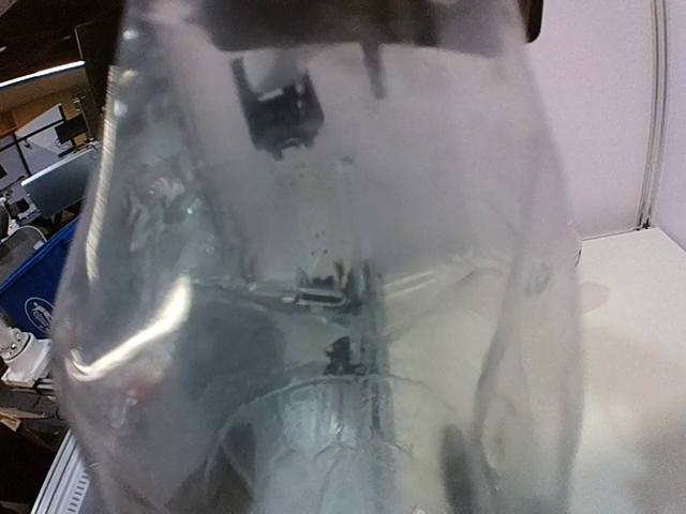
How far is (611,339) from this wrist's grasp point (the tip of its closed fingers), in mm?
577

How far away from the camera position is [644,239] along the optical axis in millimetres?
639

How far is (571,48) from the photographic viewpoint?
53.1 cm

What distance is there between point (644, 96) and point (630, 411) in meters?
0.66

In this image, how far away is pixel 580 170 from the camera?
2.198 ft

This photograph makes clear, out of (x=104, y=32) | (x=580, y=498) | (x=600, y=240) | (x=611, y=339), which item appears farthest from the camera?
(x=600, y=240)

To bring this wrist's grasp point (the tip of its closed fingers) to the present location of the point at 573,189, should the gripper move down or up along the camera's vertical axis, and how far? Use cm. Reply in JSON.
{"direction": "up", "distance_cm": 20.2}

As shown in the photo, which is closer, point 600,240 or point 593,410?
point 593,410

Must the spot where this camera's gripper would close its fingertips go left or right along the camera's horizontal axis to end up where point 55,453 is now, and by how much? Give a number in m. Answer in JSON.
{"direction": "left", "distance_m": 0.556}

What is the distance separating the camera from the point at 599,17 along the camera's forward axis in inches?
19.17

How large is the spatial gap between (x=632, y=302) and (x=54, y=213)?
1.28 m

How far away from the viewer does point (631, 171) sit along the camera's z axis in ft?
2.18

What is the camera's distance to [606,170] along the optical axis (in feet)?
2.19

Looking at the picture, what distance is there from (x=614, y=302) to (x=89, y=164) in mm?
1117

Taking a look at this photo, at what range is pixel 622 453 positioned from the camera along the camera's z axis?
0.32 m

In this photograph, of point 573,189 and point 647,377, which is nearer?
point 647,377

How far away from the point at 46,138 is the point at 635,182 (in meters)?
4.65

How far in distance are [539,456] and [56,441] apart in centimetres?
80.4

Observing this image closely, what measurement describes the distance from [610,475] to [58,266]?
52.28 inches

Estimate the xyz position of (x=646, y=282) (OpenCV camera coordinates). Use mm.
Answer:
(586, 51, 539)

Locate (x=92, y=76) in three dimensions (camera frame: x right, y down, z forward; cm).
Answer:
(-53.4, -38.1, 58.2)

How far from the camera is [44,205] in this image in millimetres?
686

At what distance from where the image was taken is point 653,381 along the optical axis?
1.251ft

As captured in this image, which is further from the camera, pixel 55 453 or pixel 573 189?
pixel 573 189

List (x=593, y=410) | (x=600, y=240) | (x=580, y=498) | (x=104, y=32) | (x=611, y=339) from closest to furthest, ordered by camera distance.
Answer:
(x=580, y=498), (x=593, y=410), (x=611, y=339), (x=104, y=32), (x=600, y=240)

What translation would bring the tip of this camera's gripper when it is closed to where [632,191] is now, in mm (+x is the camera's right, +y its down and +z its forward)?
(703, -211, 597)

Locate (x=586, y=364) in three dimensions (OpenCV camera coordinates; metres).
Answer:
(0.364, 0.163, 0.450)
